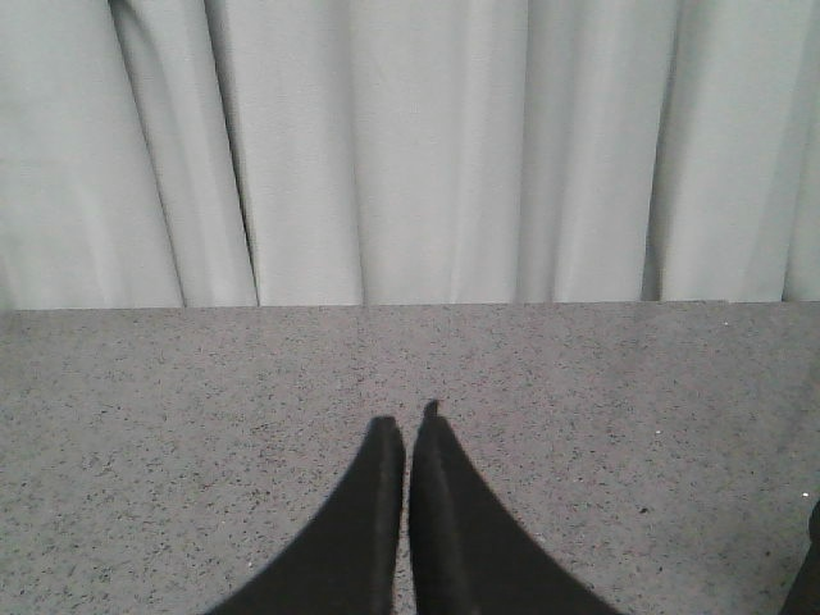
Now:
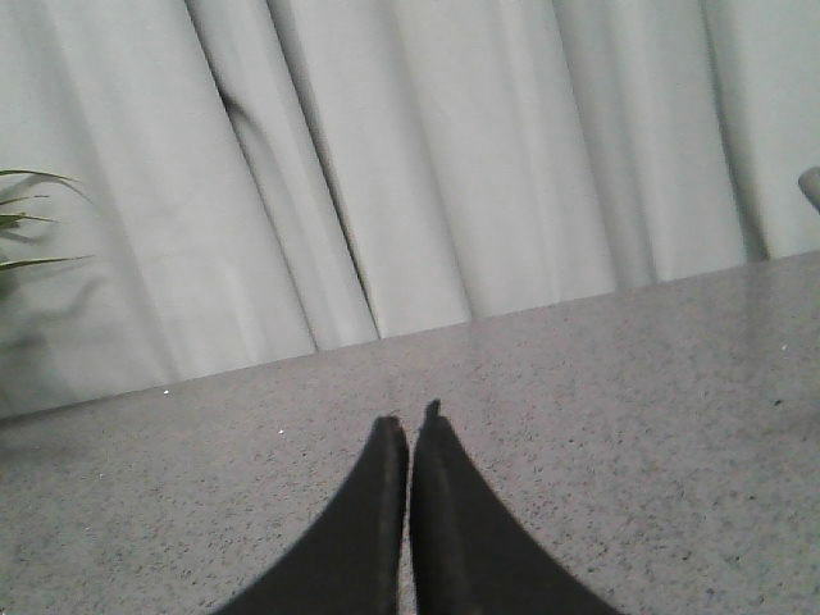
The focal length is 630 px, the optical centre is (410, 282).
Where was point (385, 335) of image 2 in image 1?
[265, 302]
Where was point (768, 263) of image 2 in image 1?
[659, 303]
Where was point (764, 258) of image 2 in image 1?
[655, 298]
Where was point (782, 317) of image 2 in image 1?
[661, 386]
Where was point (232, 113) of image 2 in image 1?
[116, 4]
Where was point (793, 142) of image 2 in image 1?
[717, 198]
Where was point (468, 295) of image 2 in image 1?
[364, 274]
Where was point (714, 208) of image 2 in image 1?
[626, 242]
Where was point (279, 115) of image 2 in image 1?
[179, 34]
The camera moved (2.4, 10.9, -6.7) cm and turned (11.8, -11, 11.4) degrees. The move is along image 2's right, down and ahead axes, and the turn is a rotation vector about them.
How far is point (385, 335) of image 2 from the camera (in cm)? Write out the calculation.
In image 1: (265, 302)
Lens distortion: small
Corrected for the turn = (265, 302) rotated by (-11.8, 11, -11.4) degrees = (405, 449)
Parallax in y = 449 - 335 = 114 px
Pixels from centre = 449 - 282 = 167 px
Depth = (focal length * move down - pixels from centre * move ahead) / parallax = (630 * 10.9 - 167 * (-6.7)) / 114 = (6867 - (-1118.9)) / 114 = 7985.9 / 114 = 70.1 cm
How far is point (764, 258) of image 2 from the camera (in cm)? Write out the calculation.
In image 1: (655, 298)
Lens distortion: small
Corrected for the turn = (655, 298) rotated by (-11.8, 11, -11.4) degrees = (826, 370)
Parallax in y = 370 - 258 = 112 px
Pixels from centre = 370 - 282 = 88 px
Depth = (focal length * move down - pixels from centre * move ahead) / parallax = (630 * 10.9 - 88 * (-6.7)) / 112 = (6867 - (-589.6)) / 112 = 7456.6 / 112 = 66.6 cm
